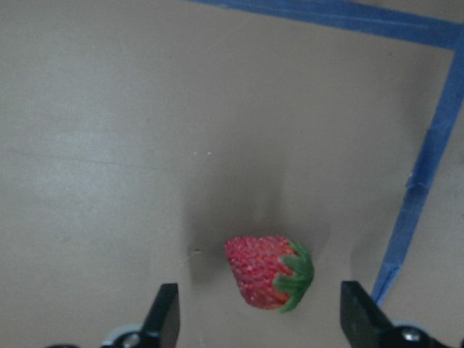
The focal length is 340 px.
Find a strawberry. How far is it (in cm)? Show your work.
Location: (272, 270)
Endpoints: (233, 274), (313, 274)
Span in pixels = 313 - 233 = 80 px
Physical span ~ 3.3 cm
Depth = focal length * physical span / span in pixels = 340 * 3.3 / 80 = 14.0 cm
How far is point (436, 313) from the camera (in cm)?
17.0
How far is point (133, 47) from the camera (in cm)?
13.2
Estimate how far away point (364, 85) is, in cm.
13.8
